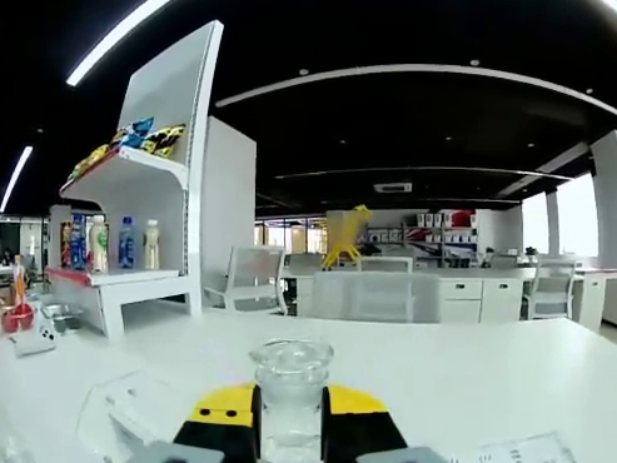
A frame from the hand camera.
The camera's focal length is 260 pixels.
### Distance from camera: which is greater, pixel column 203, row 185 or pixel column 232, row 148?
pixel column 232, row 148

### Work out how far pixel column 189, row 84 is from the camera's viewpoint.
3.0 feet

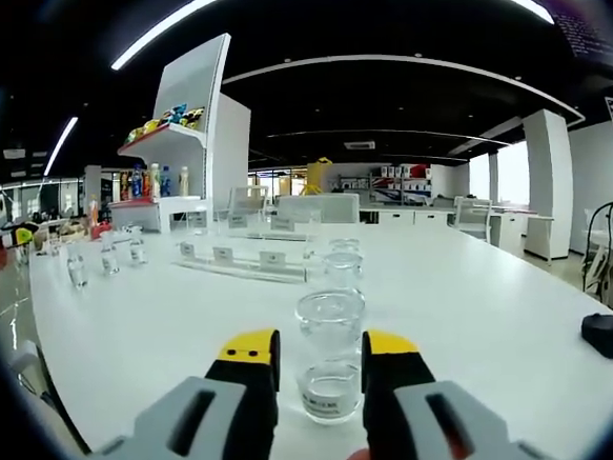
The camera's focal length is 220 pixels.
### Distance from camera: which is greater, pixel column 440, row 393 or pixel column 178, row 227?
pixel column 178, row 227

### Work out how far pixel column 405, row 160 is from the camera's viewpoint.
18.0 feet

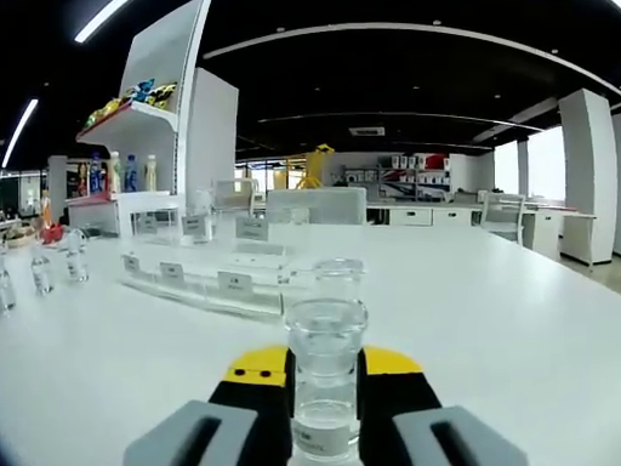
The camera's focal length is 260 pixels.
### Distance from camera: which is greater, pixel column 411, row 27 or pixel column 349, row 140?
pixel column 349, row 140

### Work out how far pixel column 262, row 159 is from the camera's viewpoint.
18.2 feet

